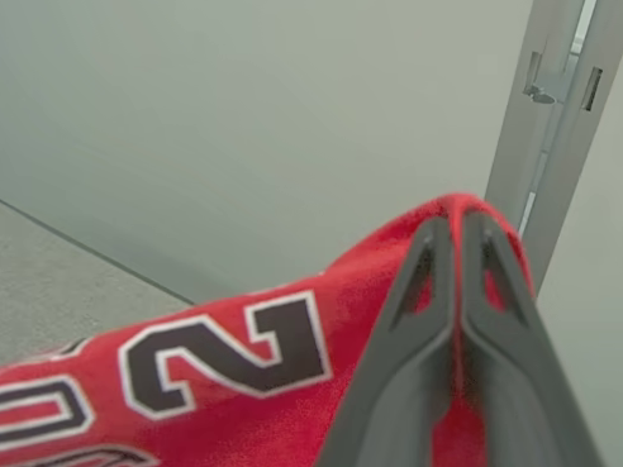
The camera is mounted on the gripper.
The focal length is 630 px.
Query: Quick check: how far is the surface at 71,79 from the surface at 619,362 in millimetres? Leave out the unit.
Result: 668
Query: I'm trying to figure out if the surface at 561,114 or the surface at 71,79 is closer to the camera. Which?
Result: surface at 561,114
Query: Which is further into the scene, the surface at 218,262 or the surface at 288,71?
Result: surface at 218,262
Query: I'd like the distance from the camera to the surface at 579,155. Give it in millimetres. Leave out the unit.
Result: 476
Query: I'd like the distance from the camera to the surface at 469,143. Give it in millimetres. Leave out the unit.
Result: 521
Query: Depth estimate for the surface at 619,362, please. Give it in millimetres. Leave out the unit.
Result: 525
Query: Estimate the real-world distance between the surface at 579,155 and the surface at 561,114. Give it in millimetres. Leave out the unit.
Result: 37
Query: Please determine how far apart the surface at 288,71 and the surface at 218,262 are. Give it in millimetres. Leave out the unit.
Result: 257
